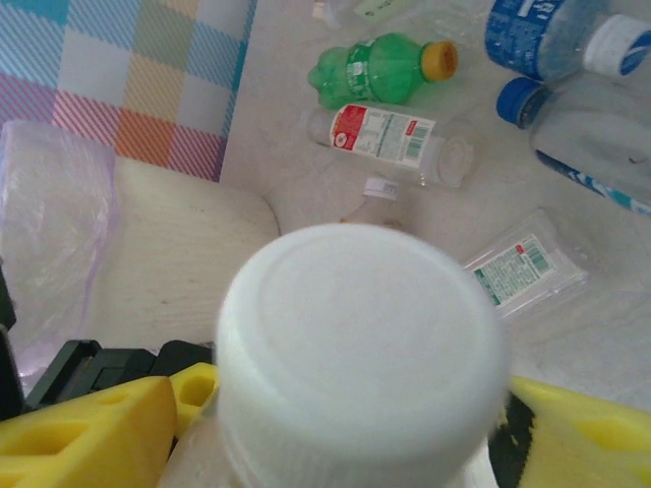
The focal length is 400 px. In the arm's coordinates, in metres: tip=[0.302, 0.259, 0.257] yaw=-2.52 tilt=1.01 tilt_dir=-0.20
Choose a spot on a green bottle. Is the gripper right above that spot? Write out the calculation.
Green bottle: at (385, 68)
Spot straight below the gripper: (607, 352)
Gap right in the image ≈ -0.120 m
Gap up in the image ≈ 0.242 m
Image right, in the arm's axes = (cos(yaw), sin(yaw)) = (cos(-2.52), sin(-2.52)) = (-0.813, -0.582)
Image up, in the arm's axes = (-sin(yaw), cos(yaw)) = (0.582, -0.813)
Move = gap right · image right + gap up · image up = -0.120 · (-0.813, -0.582) + 0.242 · (0.582, -0.813) = (0.238, -0.127) m
New position = tip + move = (0.302, 0.259) + (0.238, -0.127) = (0.540, 0.132) m
Length of the move = √(0.238² + (-0.127)²) = 0.270 m
Lined up (within 0.02 m)? 0.270 ≥ 0.02, so no
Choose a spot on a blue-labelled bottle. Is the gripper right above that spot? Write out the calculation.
Blue-labelled bottle: at (588, 126)
Spot straight below the gripper: (607, 352)
Gap right in the image ≈ 0.021 m, after correcting for the viewing angle (in raw pixels, the point is left of the landing spot)
Gap up in the image ≈ 0.127 m
Image right, in the arm's axes = (cos(yaw), sin(yaw)) = (cos(-2.52), sin(-2.52)) = (-0.813, -0.582)
Image up, in the arm's axes = (-sin(yaw), cos(yaw)) = (0.582, -0.813)
Move = gap right · image right + gap up · image up = 0.021 · (-0.813, -0.582) + 0.127 · (0.582, -0.813) = (0.057, -0.115) m
New position = tip + move = (0.302, 0.259) + (0.057, -0.115) = (0.359, 0.144) m
Length of the move = √(0.057² + (-0.115)²) = 0.128 m
Lined up (within 0.02 m)? 0.128 ≥ 0.02, so no
